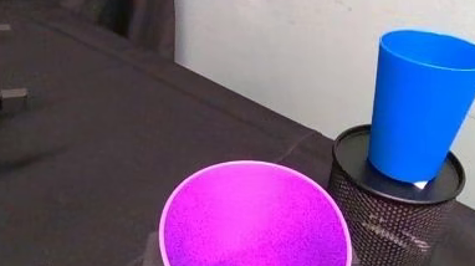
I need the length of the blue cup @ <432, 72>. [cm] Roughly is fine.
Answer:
9
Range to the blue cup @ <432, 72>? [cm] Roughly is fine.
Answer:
26
